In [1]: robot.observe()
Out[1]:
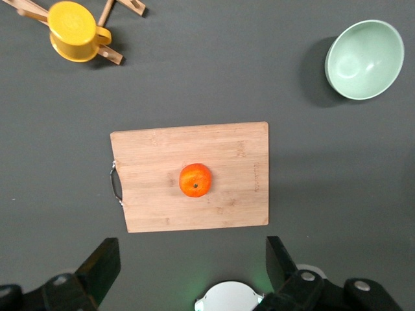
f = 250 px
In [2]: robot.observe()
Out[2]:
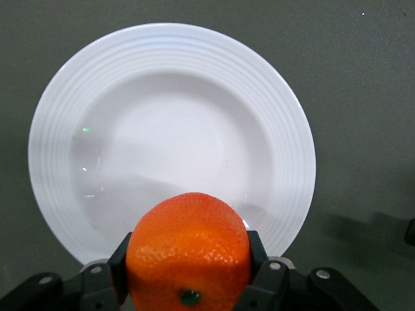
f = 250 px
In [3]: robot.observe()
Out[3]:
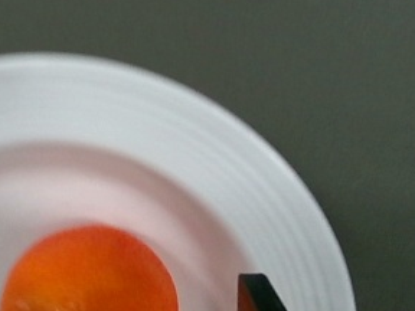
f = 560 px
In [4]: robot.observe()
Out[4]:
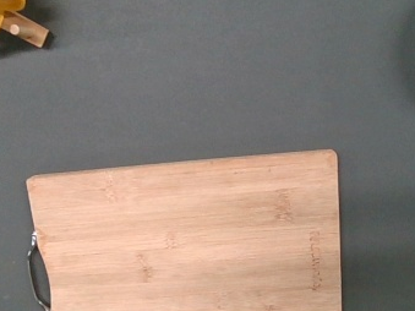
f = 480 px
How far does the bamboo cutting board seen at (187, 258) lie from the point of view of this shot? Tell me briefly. Looks like 51.7 cm.
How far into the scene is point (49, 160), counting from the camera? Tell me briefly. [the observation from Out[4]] 51.4 cm.
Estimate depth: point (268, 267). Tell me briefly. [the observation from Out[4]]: About 51.4 cm.
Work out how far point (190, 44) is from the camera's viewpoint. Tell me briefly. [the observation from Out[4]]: That's 49.1 cm.
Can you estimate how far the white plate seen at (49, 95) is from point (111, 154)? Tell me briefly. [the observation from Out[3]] ~3.2 cm
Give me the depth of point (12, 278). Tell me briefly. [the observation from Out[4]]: It's roughly 53.7 cm from the lens.
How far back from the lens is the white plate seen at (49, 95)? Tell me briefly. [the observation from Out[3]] Maybe 18.5 cm.
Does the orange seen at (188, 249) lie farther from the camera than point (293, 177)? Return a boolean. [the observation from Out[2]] False
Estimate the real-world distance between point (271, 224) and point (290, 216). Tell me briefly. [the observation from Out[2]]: Roughly 1.6 cm in a straight line.
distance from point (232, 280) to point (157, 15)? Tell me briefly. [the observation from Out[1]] Estimated: 62.7 cm.
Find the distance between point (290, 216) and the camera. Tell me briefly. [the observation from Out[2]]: Looks like 20.1 cm.
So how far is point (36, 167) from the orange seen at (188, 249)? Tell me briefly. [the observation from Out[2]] It comes to 15.7 cm.
